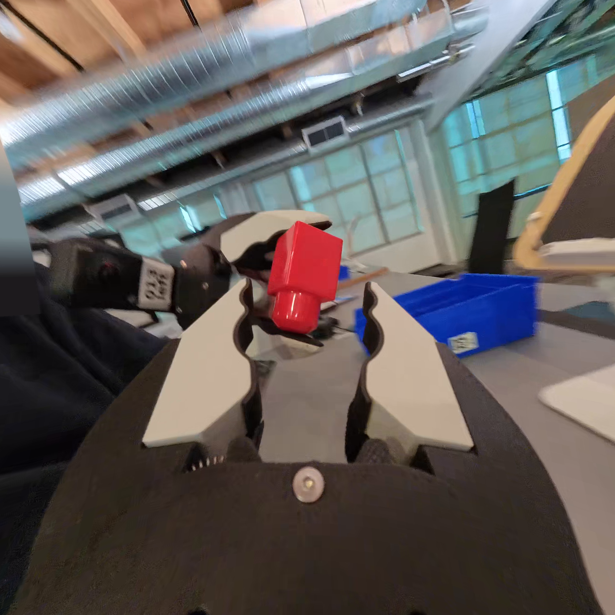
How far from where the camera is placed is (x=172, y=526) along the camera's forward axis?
0.04 metres

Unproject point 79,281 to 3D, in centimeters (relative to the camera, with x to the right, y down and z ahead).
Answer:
(-13.8, -1.6, 15.6)

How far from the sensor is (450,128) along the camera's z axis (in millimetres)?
4661

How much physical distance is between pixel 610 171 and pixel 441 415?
1.226ft

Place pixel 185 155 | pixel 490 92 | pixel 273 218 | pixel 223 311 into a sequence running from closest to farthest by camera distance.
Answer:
pixel 223 311, pixel 273 218, pixel 185 155, pixel 490 92

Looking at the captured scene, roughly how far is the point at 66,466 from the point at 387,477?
0.32 m

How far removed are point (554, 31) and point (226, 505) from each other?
6.03 meters

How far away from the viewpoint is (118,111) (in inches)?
93.87

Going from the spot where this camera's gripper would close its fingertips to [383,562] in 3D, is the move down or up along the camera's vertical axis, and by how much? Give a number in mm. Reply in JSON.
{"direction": "down", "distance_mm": 55}

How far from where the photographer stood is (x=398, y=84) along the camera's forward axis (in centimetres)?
431.2

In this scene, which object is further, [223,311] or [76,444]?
[76,444]

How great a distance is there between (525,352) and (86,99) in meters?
3.45

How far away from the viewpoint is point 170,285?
0.735 ft

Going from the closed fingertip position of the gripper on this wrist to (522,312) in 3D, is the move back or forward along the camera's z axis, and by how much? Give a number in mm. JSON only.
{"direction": "forward", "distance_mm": 285}

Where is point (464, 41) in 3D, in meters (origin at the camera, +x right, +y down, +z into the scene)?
(1.963, -3.328, 3.224)

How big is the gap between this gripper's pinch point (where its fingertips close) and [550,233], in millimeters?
321

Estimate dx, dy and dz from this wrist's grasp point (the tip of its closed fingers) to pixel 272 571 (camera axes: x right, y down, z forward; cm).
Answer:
(-0.6, 5.5, -11.3)

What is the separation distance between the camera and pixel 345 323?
0.98 m

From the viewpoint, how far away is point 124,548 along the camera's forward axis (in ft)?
0.14

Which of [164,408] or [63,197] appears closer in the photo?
[164,408]

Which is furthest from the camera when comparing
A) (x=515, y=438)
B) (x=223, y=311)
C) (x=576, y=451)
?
(x=576, y=451)

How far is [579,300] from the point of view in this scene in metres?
0.52

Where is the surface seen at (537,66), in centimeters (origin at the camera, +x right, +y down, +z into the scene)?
(361.2, -379.4, 406.1)

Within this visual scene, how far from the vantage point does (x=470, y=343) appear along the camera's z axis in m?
0.45

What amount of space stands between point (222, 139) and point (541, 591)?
3.94 metres

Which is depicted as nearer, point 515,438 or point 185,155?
point 515,438

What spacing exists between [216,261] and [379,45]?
157.78 inches
